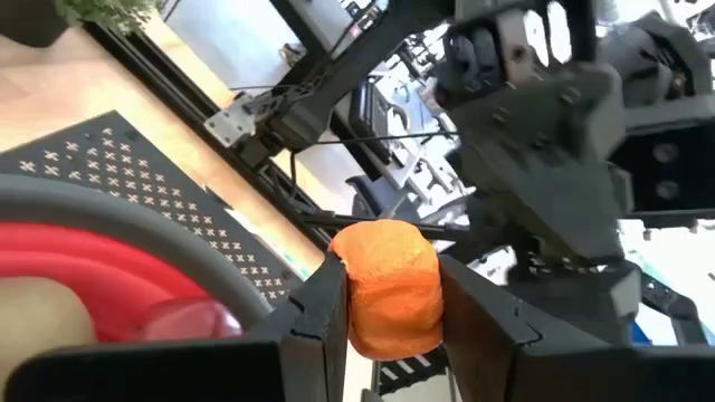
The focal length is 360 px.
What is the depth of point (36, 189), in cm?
12.5
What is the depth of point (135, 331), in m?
0.139
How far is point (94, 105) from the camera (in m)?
0.432
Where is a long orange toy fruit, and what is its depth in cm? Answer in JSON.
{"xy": [383, 249], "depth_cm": 9.7}
